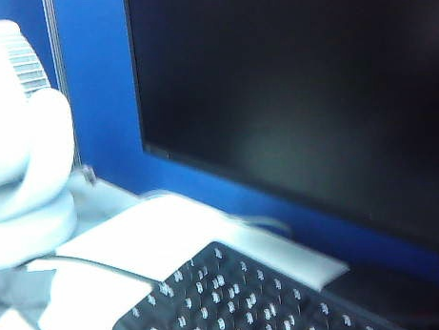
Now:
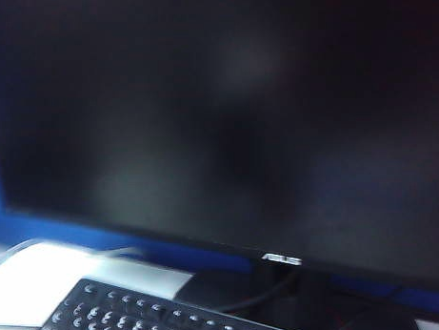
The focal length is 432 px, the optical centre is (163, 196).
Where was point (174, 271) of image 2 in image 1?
[325, 257]
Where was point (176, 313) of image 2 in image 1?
[324, 309]
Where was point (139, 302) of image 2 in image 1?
[277, 284]
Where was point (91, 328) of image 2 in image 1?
[216, 299]
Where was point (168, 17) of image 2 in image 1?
out of view
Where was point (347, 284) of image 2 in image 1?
out of view
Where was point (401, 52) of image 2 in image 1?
out of view
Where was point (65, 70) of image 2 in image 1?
out of view
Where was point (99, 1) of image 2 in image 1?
out of view
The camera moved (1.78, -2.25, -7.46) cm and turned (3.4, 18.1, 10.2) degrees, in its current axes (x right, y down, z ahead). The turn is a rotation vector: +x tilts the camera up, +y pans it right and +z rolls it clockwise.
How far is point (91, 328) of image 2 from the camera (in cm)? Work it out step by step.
In image 1: (216, 299)
Lens distortion: small
Without the rotation = (216, 299) rotated by (-3.4, -18.1, -10.2) degrees = (99, 328)
Disparity in x = 99 - 91 = 8 px, too small to triangulate
Depth ~ 43.9 cm
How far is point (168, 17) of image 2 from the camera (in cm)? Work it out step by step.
In image 1: out of view, so can't triangulate
Depth ~ 30.2 cm
